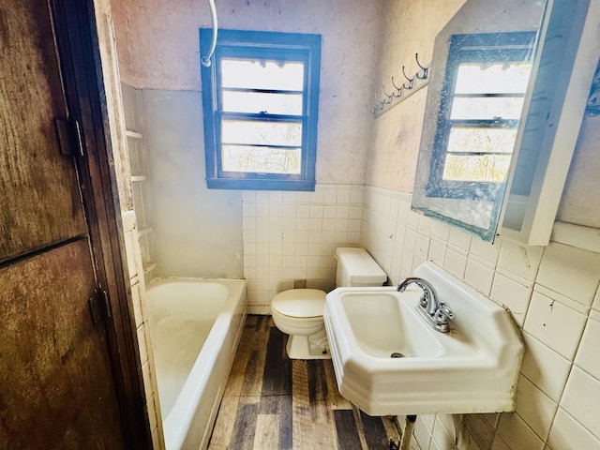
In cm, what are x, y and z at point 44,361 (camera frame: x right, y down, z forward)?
(-44, 23, 40)

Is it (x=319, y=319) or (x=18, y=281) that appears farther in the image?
(x=319, y=319)

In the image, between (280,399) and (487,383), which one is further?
(280,399)

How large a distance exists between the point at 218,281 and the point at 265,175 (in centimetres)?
96

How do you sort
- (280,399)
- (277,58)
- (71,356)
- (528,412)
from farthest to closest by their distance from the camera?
(277,58), (280,399), (528,412), (71,356)

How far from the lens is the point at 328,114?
1749 mm

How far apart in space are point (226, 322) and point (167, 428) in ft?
2.06

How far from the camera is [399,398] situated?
603mm

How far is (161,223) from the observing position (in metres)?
1.88

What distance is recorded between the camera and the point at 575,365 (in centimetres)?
49

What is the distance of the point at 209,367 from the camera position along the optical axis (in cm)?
114

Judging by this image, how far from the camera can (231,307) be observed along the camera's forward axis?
1623 mm

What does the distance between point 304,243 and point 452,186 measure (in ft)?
4.02

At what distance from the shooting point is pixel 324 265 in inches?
77.4

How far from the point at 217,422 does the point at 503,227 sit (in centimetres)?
151

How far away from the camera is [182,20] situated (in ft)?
5.16

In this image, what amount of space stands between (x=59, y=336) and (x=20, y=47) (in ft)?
1.57

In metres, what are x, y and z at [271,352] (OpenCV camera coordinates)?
(-0.20, 0.91, 1.66)

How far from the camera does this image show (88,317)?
0.48m

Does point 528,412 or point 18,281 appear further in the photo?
point 528,412

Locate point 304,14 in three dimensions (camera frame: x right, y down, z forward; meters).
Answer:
(0.03, -1.44, 1.59)

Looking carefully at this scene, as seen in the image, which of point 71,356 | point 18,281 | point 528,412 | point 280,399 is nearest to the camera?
point 18,281

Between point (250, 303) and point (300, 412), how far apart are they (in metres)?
0.95
